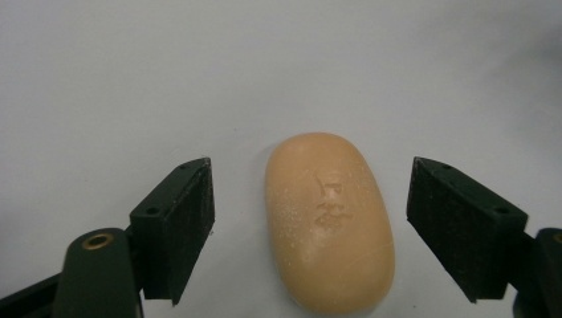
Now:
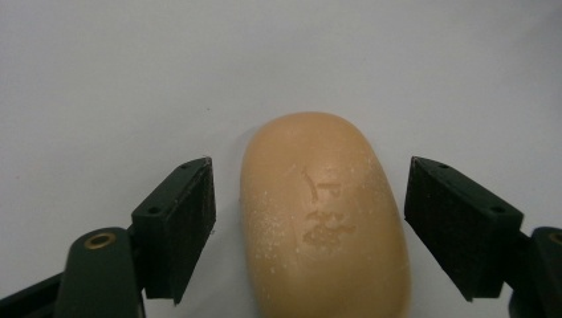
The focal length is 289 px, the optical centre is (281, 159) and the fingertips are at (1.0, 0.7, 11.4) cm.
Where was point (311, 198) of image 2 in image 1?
[320, 194]
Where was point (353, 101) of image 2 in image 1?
[350, 124]
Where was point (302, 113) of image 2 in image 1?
[311, 132]
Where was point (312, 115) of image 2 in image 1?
[319, 134]
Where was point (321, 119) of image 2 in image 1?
[326, 137]
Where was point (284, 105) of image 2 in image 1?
[295, 127]
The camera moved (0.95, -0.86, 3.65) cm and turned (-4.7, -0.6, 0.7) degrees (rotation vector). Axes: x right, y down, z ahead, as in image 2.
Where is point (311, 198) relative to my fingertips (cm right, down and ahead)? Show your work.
In image 1: (320, 194)
Lens distortion: small
Without the rotation = (320, 194) rotated by (4.7, 0.6, -0.7) degrees = (323, 170)
Parallax in y = 170 - 198 = -28 px
Pixels from centre = 170 - 159 = 11 px
Depth = (focal length * move down - pixels from centre * move ahead) / parallax = (289 * (-0.86) - 11 * 3.65) / (-28) = (-248.54 - 40.15) / (-28) = -288.69 / (-28) = 10.3 cm
Right of the camera = (x - centre x) * depth / focal length = (311 - 281) * 10.3 / 289 = 1.1 cm
Down from the camera = (y - centre y) * depth / focal length = (198 - 159) * 10.3 / 289 = 1.4 cm
From the fingertips = (right, down, depth) - fingertips = (1.1, 1.4, 10.3) - (1.0, 0.7, 11.4) = (0.1, 0.7, -1.1) cm
Is that point where the fingertips would close? yes
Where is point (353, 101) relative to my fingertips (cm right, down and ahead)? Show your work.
In image 1: (350, 124)
Lens distortion: small
Without the rotation = (350, 124) rotated by (4.7, 0.6, -0.7) degrees = (354, 99)
Parallax in y = 99 - 101 = -2 px, too small to triangulate
Estimated depth: about 15.1 cm
Right of the camera = (x - centre x) * depth / focal length = (353 - 281) * 15.1 / 289 = 3.8 cm
Down from the camera = (y - centre y) * depth / focal length = (101 - 159) * 15.1 / 289 = -3.0 cm
From the fingertips = (right, down, depth) - fingertips = (3.8, -3.0, 15.1) - (1.0, 0.7, 11.4) = (2.8, -3.7, 3.7) cm
Is that point where the fingertips would close? no
